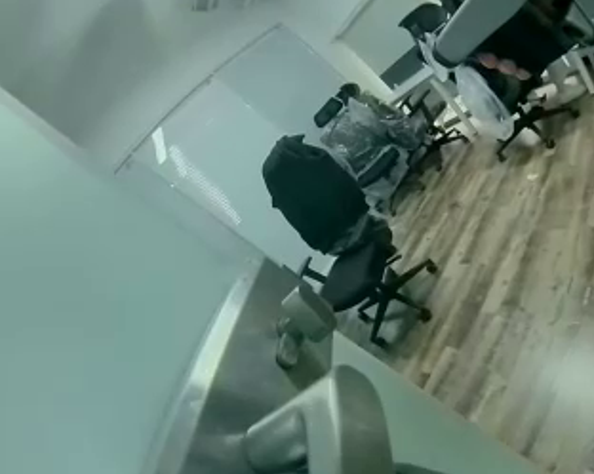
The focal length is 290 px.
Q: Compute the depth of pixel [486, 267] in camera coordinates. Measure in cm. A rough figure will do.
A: approx. 124 centimeters
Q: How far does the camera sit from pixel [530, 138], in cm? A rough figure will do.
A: approx. 165 centimeters
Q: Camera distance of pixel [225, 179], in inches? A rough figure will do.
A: approx. 111 inches
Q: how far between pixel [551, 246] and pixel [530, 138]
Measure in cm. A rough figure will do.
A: approx. 113 centimeters
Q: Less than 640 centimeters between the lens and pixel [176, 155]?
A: yes
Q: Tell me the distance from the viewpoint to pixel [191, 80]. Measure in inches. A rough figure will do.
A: approx. 115 inches
